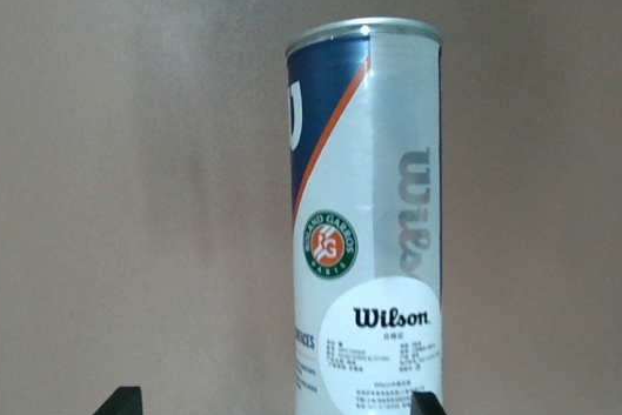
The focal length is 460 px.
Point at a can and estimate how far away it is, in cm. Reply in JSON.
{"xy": [363, 74], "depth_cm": 18.9}
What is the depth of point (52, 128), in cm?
25.0
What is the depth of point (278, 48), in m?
0.26
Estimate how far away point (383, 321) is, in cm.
19.8
